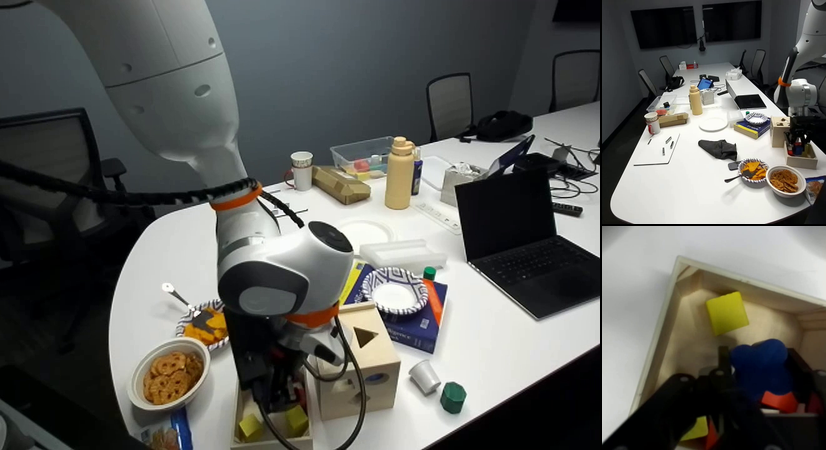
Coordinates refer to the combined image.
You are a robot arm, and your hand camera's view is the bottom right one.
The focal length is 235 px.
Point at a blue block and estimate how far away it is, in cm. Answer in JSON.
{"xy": [762, 369], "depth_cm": 14.5}
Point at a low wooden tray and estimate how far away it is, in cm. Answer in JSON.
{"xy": [762, 284], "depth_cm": 17.0}
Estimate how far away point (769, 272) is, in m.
0.230
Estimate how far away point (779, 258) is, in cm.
23.1
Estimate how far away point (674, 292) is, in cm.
17.2
